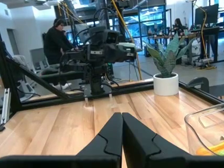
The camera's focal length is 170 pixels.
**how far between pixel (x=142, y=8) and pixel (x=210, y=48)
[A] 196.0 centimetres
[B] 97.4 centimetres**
A

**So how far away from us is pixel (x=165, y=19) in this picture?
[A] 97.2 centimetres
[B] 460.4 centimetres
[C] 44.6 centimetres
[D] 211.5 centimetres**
B

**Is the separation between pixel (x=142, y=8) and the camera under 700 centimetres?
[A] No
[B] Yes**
B

